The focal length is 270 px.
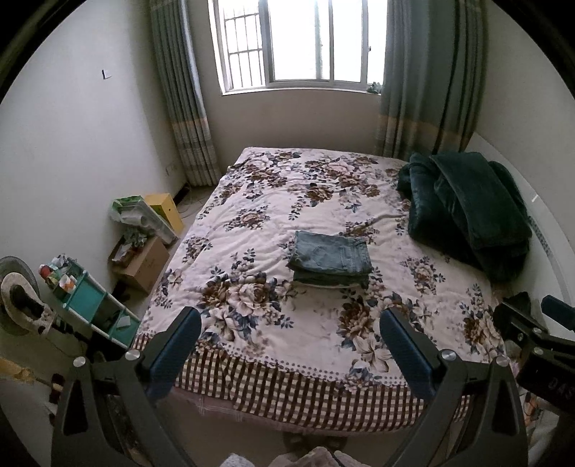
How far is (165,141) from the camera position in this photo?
1714 mm

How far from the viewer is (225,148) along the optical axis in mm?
2012

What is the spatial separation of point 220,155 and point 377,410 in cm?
228.7

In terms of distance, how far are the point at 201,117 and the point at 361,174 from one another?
1412 mm

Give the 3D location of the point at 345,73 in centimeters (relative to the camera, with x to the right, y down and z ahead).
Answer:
(49.0, -152.8, 158.5)

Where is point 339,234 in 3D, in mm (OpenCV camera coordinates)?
(241, -48, 1112)

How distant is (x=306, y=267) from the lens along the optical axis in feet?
2.722

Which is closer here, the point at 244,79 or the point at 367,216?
the point at 367,216

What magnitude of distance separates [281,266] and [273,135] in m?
1.414

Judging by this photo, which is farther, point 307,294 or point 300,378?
point 307,294

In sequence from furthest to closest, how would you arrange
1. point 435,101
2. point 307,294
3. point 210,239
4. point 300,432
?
1. point 435,101
2. point 210,239
3. point 307,294
4. point 300,432

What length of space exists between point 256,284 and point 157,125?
1.699 m

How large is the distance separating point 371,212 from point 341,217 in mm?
184

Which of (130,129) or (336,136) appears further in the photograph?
(336,136)

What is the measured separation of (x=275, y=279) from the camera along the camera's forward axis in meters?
0.940

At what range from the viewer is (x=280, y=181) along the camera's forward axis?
1429 millimetres

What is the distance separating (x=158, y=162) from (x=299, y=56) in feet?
5.098

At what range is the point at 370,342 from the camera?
744mm

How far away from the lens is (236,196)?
1.343m

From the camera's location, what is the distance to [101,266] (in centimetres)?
118.2

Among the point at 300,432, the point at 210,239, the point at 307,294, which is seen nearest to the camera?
the point at 300,432

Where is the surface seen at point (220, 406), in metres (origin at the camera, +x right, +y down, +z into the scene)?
(-0.239, 0.551, 0.612)

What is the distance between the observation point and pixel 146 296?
129.6cm
